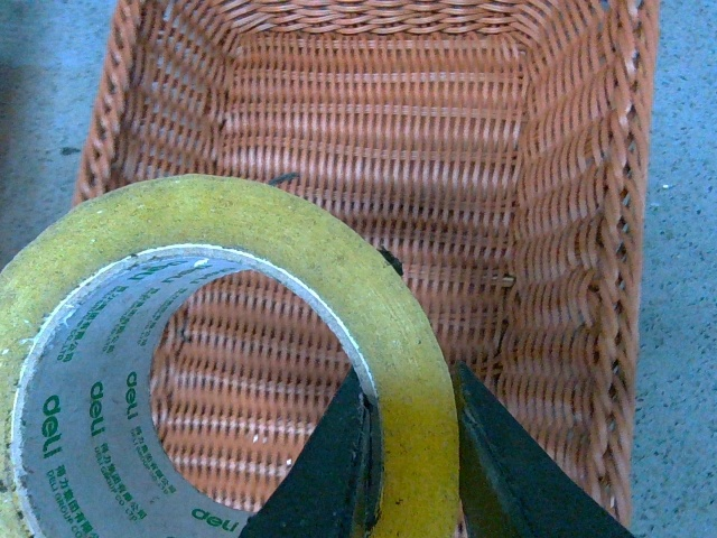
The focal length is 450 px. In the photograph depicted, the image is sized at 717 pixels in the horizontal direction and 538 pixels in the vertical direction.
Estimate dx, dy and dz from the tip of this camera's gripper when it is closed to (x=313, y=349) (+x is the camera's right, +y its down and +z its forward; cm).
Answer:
(-3.1, 1.6, 13.0)

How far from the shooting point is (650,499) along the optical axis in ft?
0.680

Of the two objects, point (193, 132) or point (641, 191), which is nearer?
point (641, 191)

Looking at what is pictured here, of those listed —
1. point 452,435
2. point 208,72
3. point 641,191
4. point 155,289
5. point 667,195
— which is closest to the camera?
point 452,435

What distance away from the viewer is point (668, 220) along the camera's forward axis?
0.226 meters

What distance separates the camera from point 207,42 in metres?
0.251

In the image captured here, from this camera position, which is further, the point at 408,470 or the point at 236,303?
the point at 236,303

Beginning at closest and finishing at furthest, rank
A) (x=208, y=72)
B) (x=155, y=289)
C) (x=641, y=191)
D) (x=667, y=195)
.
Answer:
(x=155, y=289) < (x=641, y=191) < (x=667, y=195) < (x=208, y=72)

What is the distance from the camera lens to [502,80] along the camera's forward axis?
23.6 cm

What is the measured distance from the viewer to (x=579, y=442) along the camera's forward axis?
16.9 centimetres

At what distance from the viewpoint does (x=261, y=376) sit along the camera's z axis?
0.759ft

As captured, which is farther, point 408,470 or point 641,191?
point 641,191

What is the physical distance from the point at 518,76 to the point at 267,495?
0.252m

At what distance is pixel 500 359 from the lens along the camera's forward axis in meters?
0.217

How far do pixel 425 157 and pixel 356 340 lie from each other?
17.1cm

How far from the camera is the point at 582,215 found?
18.5cm

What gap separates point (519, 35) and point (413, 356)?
224mm

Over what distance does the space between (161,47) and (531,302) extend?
0.734 ft

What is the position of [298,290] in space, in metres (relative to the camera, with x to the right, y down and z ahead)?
(-0.012, 0.003, 0.088)

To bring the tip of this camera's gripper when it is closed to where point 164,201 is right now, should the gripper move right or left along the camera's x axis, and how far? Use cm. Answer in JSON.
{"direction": "left", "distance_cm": 4.7}

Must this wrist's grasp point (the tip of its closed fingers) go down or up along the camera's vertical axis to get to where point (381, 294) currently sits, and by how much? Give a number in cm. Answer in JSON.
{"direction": "up", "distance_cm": 1.9}

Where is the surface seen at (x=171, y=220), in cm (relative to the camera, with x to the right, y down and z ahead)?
(-3.7, -1.1, 8.8)

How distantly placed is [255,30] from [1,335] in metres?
0.235

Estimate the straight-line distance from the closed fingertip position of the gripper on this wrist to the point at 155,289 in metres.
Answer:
0.061

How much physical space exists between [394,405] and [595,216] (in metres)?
0.136

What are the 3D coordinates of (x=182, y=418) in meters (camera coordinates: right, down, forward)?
(-0.093, 0.076, 0.233)

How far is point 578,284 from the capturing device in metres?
0.180
